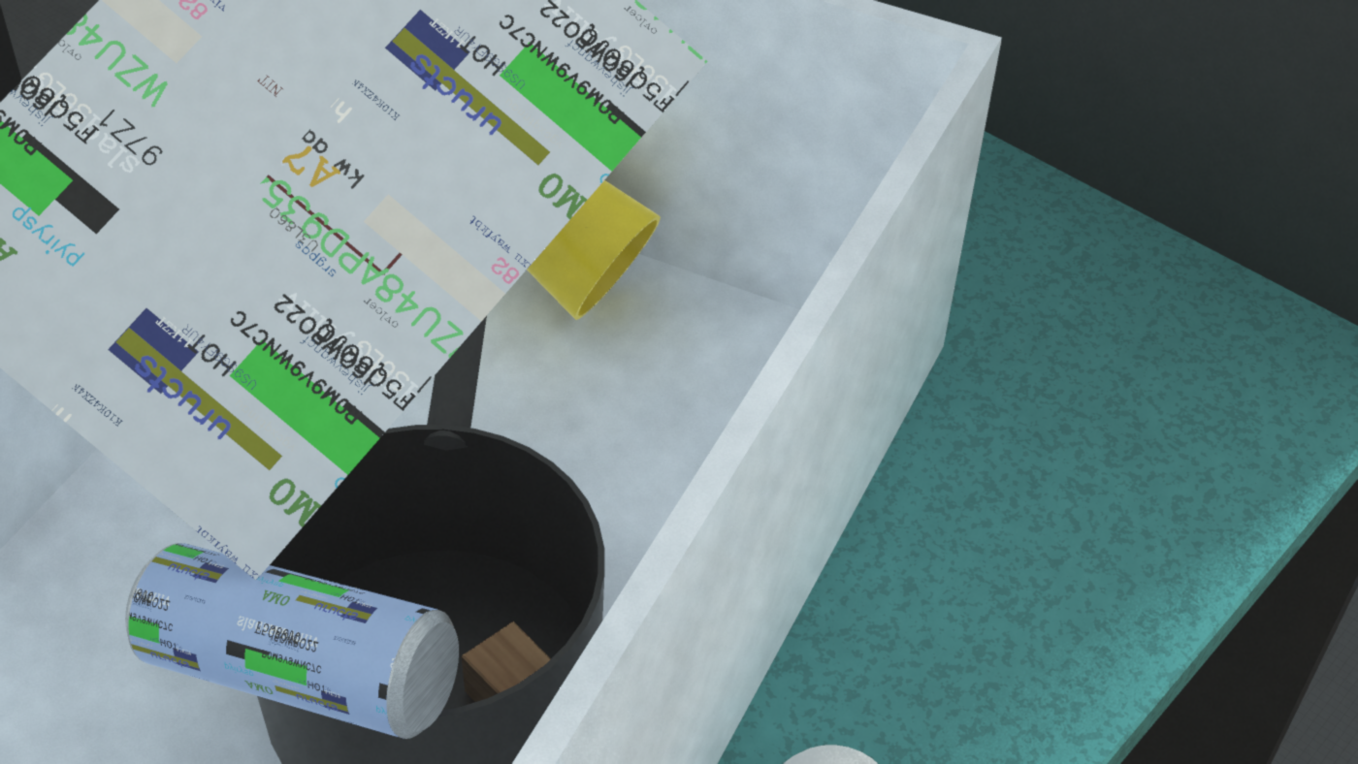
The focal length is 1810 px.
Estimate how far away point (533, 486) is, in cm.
88.6
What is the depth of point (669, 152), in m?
1.047
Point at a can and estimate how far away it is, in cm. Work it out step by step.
Location: (294, 639)
Edges: (131, 591), (453, 683)
Span in pixels = √((453 − 131)² + (683 − 591)²) = 335 px
True span ≈ 14.0 cm
Depth = focal length × true span / span in pixels = 1810 × 14.0 / 335 = 75.6 cm
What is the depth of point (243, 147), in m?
0.766
